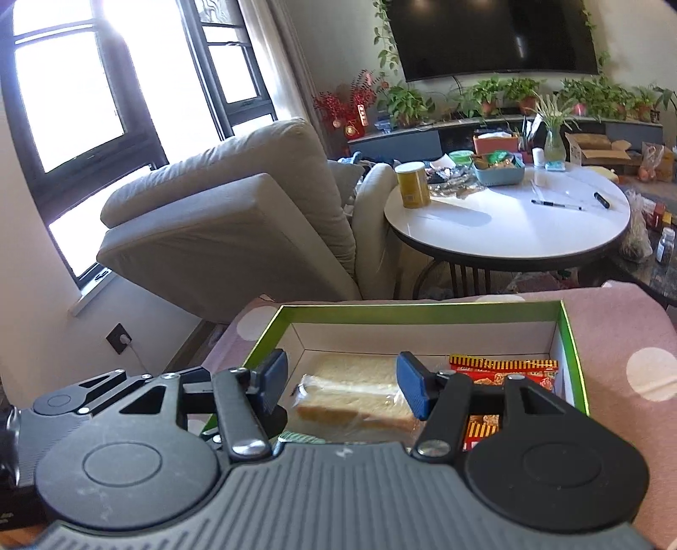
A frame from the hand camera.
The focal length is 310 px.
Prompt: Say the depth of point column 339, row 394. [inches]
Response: The depth at point column 339, row 394 is 10.1 inches.

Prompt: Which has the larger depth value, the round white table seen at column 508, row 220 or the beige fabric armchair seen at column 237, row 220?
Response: Between the round white table seen at column 508, row 220 and the beige fabric armchair seen at column 237, row 220, the one lying at greater depth is the round white table.

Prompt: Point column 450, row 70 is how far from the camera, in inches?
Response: The distance between the camera and point column 450, row 70 comes out to 69.9 inches.

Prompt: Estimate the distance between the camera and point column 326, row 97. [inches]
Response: In this image, the depth of point column 326, row 97 is roughly 79.8 inches.

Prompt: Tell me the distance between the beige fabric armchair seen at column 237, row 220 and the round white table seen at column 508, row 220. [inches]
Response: The straight-line distance between the beige fabric armchair seen at column 237, row 220 and the round white table seen at column 508, row 220 is 23.0 inches.

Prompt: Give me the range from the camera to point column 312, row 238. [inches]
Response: Relative to the camera, point column 312, row 238 sits at a depth of 22.0 inches.

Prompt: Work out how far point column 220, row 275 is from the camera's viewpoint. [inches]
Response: Measured from the camera, point column 220, row 275 is 23.4 inches away.

